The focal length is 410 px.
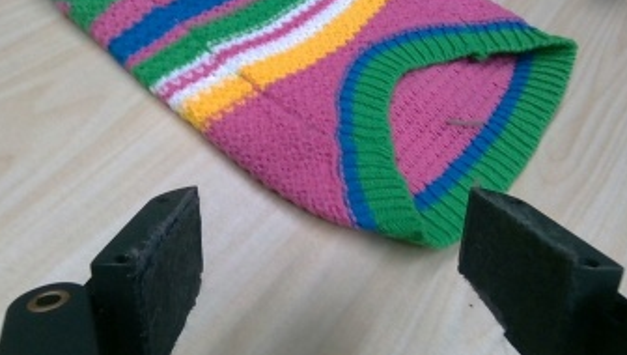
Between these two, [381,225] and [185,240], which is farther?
[381,225]

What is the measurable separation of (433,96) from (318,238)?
0.285ft

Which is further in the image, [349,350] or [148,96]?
[148,96]

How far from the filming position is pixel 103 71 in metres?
0.176

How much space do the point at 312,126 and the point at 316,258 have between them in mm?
54

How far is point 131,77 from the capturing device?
17.6 cm

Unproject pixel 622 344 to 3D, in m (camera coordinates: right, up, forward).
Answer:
(0.048, -0.026, 0.063)

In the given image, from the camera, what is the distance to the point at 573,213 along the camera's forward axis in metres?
0.168

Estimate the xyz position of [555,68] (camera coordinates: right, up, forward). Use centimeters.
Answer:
(11.6, 5.2, 20.0)

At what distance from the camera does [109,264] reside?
6.4 cm

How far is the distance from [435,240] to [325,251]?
0.131 feet

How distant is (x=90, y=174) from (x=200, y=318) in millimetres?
70

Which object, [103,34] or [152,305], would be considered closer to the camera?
[152,305]

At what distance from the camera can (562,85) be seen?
0.195 metres

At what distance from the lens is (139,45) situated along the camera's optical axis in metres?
0.178

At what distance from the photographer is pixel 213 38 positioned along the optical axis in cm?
18.5

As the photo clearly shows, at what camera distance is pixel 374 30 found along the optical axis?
0.202m

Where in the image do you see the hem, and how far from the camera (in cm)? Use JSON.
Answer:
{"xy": [461, 152], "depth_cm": 17.3}
